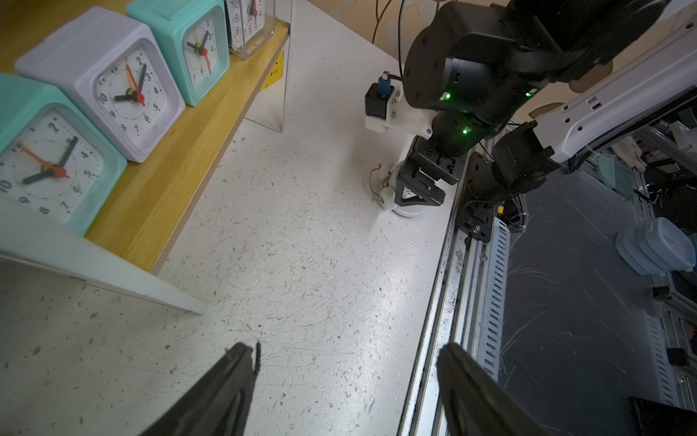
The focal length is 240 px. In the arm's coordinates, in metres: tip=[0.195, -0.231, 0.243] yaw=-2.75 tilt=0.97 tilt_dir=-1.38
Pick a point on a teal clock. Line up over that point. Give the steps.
Teal clock: pixel (61, 165)
Spot straight below the gripper: (294, 353)
Error right in the picture ~ -0.150 m
Error up in the picture ~ 0.086 m
Picture right, in the arm's axes = (cos(yaw), sin(yaw)) = (cos(-2.75), sin(-2.75)) = (-0.924, -0.382)
Picture up, in the arm's axes = (-sin(yaw), cos(yaw)) = (0.382, -0.924)
Move = error right * picture right + error up * picture up = -0.150 * (-0.924, -0.382) + 0.086 * (0.382, -0.924) = (0.171, -0.022) m
New position = tip + move = (0.195, -0.231) + (0.171, -0.022) = (0.366, -0.253) m
Distance to move = sqrt(0.171**2 + (-0.022)**2) = 0.172 m
Lined up before the move (within 0.02 m)? 0.172 >= 0.02, so no
